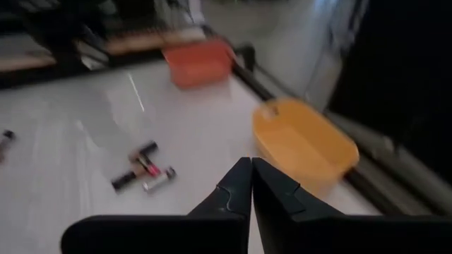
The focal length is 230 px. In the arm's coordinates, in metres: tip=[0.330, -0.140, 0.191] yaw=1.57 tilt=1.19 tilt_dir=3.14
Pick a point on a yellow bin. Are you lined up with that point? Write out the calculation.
Yellow bin: at (304, 145)
Where the gripper would land, going straight down: below the image
Offset right in the image ≈ 0.122 m
Offset up in the image ≈ 0.203 m
Image right, in the arm's axes = (cos(yaw), sin(yaw)) = (cos(1.57), sin(1.57)) = (0.001, 1.000)
Image up, in the arm's axes = (-sin(yaw), cos(yaw)) = (-1.000, 0.001)
Move = offset right · image right + offset up · image up = 0.122 · (0.001, 1.000) + 0.203 · (-1.000, 0.001) = (-0.203, 0.122) m
Goal = tip + move = (0.330, -0.140) + (-0.203, 0.122) = (0.127, -0.018) m
Distance to move = √((-0.203)² + 0.122²) = 0.237 m
Lined up (within 0.02 m)? 0.237 ≥ 0.02, so no
